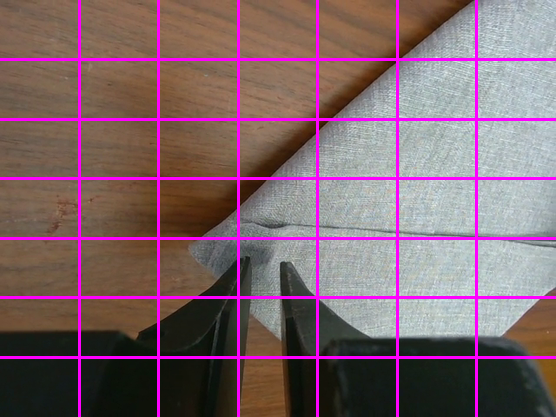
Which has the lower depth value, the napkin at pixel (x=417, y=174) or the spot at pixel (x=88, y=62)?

the spot at pixel (x=88, y=62)

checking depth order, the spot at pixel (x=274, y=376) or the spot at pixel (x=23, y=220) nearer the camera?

the spot at pixel (x=23, y=220)

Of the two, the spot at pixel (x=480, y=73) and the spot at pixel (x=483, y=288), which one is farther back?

the spot at pixel (x=483, y=288)

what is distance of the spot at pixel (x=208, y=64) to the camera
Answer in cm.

roughly 15.0 centimeters

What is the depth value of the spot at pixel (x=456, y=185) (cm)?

roughly 21.5 centimeters

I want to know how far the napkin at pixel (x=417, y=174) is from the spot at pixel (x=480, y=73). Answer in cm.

roughly 6.2 centimeters

